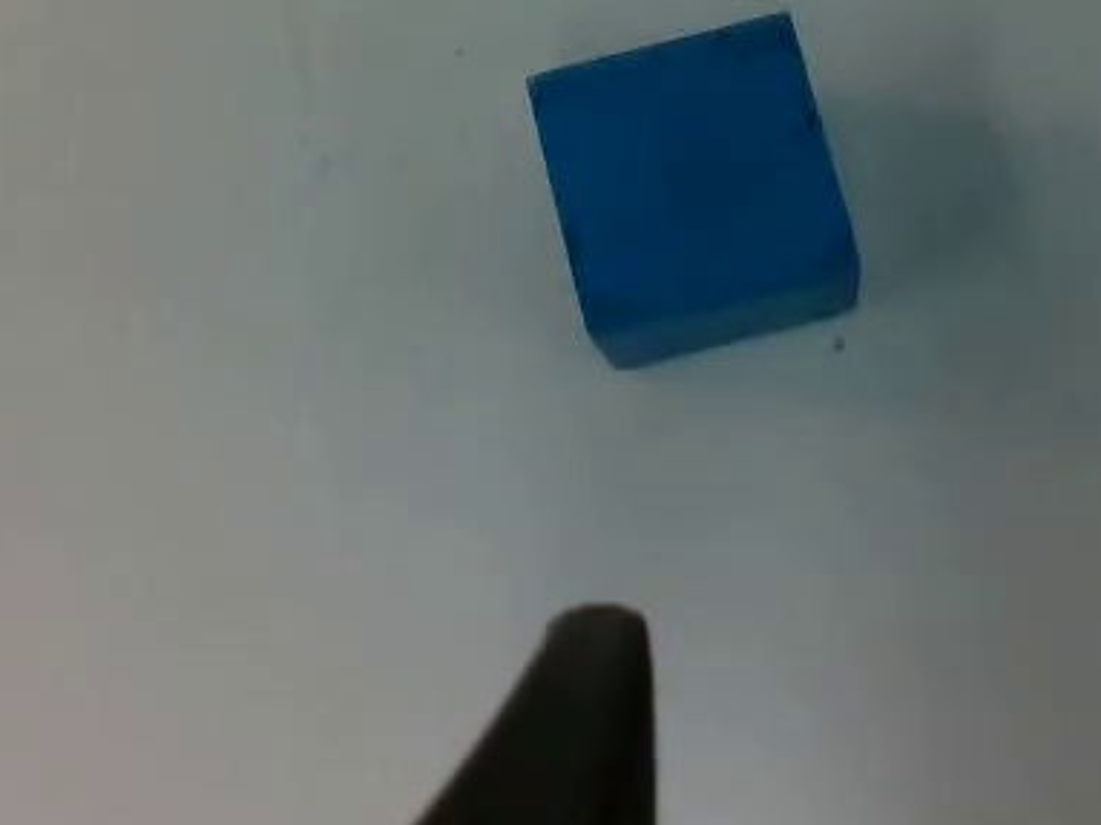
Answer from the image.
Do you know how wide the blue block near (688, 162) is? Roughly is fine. ~5 centimeters
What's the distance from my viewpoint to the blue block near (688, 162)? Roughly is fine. ~30 centimeters
